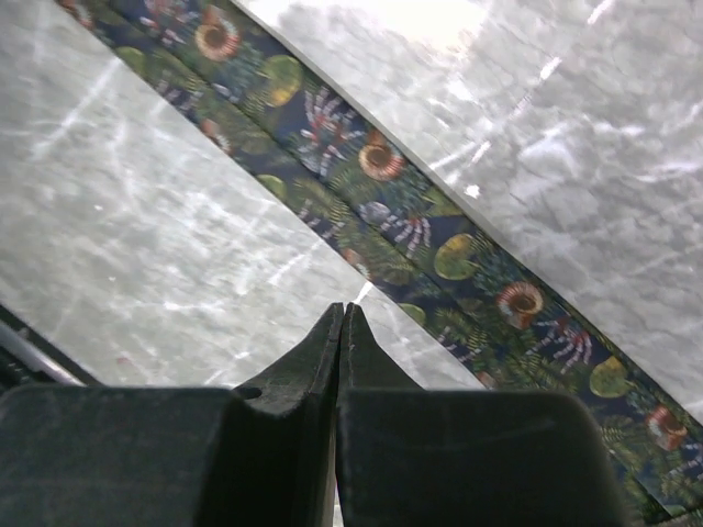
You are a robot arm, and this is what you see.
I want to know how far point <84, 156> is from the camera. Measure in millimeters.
239 mm
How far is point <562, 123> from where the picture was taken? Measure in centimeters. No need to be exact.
18 cm
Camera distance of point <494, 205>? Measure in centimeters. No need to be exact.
19 cm
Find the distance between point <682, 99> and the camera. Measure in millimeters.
164 mm
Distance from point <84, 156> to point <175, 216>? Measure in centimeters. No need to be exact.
6 cm
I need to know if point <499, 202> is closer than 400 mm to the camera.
yes
